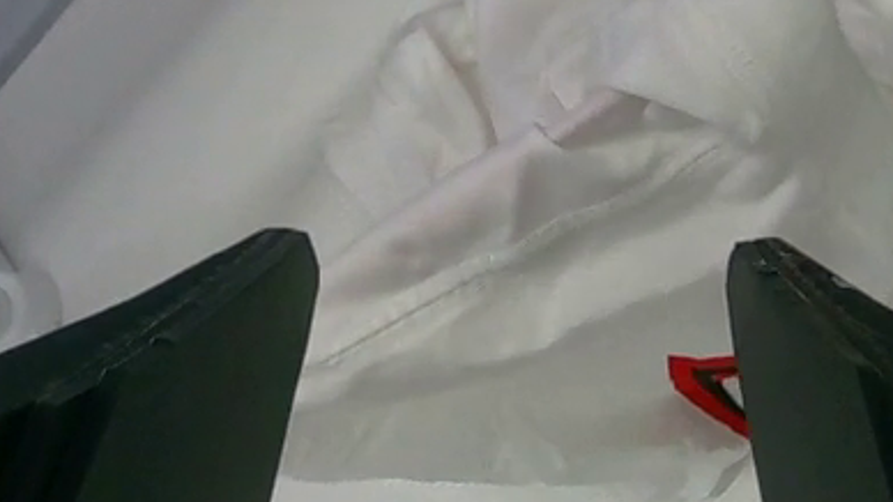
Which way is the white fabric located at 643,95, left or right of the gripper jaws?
right
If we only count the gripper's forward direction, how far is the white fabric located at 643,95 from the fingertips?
about 40 mm
